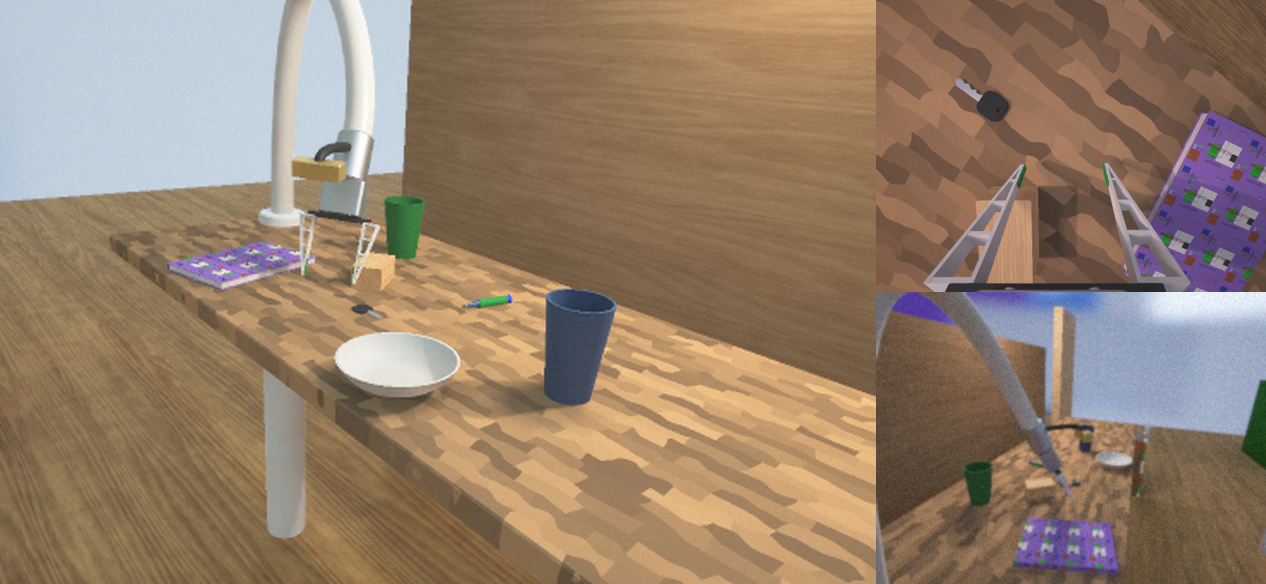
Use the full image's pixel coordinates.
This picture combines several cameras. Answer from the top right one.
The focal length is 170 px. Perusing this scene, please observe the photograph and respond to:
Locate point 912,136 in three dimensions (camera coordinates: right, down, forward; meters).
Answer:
(-0.158, -0.009, 0.165)

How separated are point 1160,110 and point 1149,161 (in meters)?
0.054

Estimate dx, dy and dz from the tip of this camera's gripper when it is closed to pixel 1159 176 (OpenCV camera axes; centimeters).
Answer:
(10.2, 1.4, 2.2)

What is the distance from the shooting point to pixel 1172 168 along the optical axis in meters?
0.176

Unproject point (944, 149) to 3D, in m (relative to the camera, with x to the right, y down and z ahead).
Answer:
(-0.128, 0.003, 0.168)

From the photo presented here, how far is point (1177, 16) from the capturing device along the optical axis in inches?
34.62

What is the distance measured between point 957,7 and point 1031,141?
141 mm

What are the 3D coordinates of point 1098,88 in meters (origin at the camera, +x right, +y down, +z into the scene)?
(0.028, -0.058, 0.166)

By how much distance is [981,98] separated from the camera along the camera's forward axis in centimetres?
16.0

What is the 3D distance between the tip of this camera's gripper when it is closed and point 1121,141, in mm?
66

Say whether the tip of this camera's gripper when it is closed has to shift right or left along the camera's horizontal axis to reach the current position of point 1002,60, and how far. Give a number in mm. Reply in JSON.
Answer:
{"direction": "left", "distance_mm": 60}

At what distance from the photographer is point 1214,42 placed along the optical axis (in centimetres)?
89.9

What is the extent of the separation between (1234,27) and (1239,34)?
43 mm

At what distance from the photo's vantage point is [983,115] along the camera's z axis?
0.532 ft

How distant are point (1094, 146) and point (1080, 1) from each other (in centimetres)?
14.0

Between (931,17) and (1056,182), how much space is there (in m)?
0.197

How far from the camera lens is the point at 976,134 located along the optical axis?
167 mm

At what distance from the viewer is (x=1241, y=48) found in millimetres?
907

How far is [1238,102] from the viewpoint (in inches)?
6.74

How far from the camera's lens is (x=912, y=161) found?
0.551ft

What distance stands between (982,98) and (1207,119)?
221 millimetres
